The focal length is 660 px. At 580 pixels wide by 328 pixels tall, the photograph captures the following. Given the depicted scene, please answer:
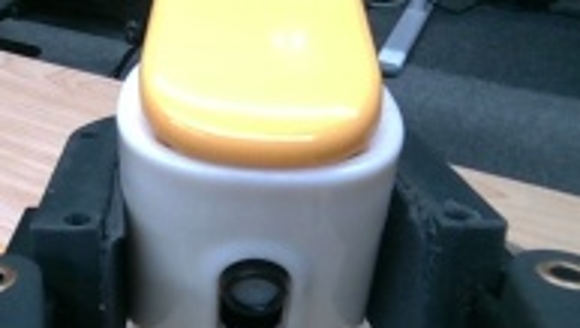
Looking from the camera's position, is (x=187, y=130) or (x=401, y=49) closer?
(x=187, y=130)

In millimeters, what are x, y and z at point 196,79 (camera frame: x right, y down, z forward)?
(-10, -9, 69)

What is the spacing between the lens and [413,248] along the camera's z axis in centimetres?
7.9

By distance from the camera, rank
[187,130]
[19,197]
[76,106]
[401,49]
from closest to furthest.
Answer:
1. [187,130]
2. [19,197]
3. [76,106]
4. [401,49]

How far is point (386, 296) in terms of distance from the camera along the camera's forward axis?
0.284 ft

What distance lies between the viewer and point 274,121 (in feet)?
0.219

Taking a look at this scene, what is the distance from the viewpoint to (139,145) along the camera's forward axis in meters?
0.070

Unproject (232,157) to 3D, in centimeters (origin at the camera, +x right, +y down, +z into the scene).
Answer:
(-0.6, -0.1, 6.7)

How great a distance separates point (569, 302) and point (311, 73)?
34 millimetres

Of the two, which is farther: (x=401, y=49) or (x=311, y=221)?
(x=401, y=49)

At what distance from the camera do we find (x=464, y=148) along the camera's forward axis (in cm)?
156.5

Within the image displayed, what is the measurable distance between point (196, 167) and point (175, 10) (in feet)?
0.070

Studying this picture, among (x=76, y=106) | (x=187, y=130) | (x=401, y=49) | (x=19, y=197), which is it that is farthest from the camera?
(x=401, y=49)

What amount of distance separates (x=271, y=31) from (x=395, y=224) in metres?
0.028

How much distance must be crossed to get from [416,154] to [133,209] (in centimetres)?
3.9

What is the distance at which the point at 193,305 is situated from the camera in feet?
0.255

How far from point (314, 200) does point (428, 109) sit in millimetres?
1645

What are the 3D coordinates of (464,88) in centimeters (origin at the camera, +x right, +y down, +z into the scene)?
(43.8, -19.6, 176.3)

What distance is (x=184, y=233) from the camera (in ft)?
0.237

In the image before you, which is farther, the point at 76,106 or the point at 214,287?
the point at 76,106

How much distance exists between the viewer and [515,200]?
445mm

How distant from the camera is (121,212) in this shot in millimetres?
77
